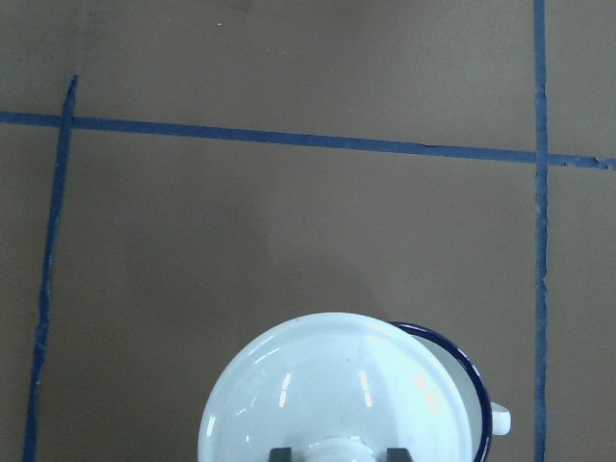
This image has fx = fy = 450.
<question>Calculate the distance from pixel (427, 182) to pixel (548, 139). (in inches)</question>
<answer>4.4 inches</answer>
<question>Estimate the camera's range to pixel (611, 269). (in inches)</question>
<answer>14.7 inches</answer>
<question>Are the camera and pixel (613, 15) separated by more than 7 inches?</question>
<answer>yes</answer>
<question>Pixel (427, 182) is how far from the camera? (in inches)</question>
<answer>14.8 inches</answer>
<question>From the camera, how far is pixel (548, 139)? (in inches)</question>
<answer>15.1 inches</answer>
<question>What is the depth value of pixel (536, 136)? (in inches)</question>
<answer>15.1 inches</answer>
<question>Estimate how far pixel (613, 15) lies from pixel (536, 136) in the physical scene. (in inches)</question>
<answer>5.3 inches</answer>
<question>What's the depth to pixel (520, 248)? (in inches)</question>
<answer>14.7 inches</answer>
